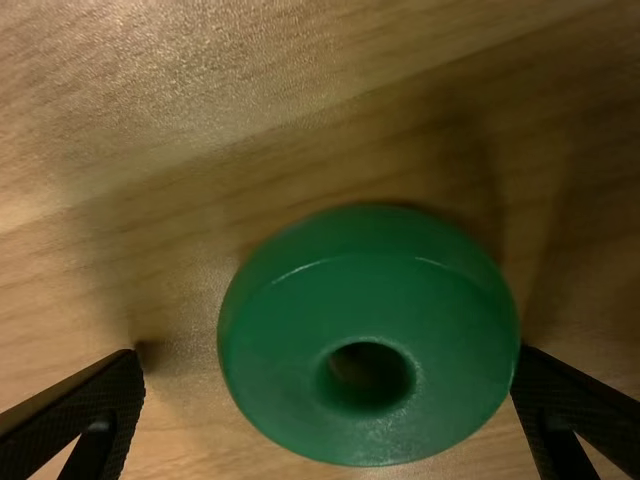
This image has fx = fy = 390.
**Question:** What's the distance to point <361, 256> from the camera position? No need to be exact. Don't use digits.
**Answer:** sixty-one millimetres

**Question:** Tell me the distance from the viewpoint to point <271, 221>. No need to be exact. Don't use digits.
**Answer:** seventy-eight millimetres

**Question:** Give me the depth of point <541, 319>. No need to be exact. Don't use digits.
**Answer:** eighty-eight millimetres

